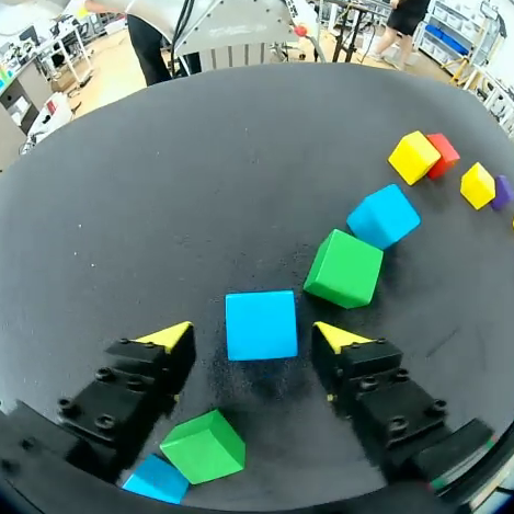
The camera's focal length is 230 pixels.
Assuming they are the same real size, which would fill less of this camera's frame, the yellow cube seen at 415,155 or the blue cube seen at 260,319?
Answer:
the yellow cube
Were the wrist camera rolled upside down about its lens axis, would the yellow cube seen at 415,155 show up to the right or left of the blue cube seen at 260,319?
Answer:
left
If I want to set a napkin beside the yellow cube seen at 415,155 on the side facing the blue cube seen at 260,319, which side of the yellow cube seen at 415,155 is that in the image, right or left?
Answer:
left
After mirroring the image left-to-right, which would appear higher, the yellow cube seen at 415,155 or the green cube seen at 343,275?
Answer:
the yellow cube
